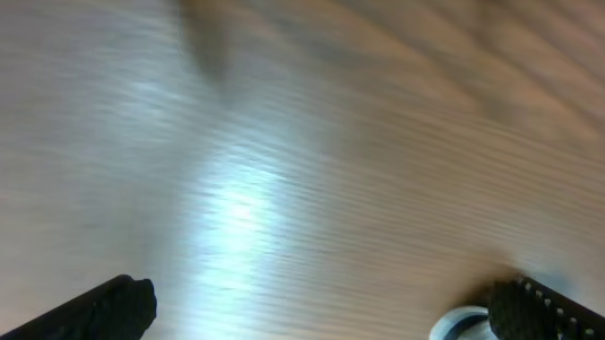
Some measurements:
Q1. In the actual world, the surface at (149,109) is how far from the surface at (352,313)? A rough figure will do.
A1. 7 in

Q2. Which one's further back, the surface at (381,83) or the surface at (352,313)?
A2. The surface at (352,313)

Q3. Need the farther of the surface at (480,42) and the surface at (293,306) from the camera.
A3. The surface at (293,306)

Q4. Work out how far the surface at (465,200) is from the camera's viewpoint. A rough figure will do.
A4. 7 in

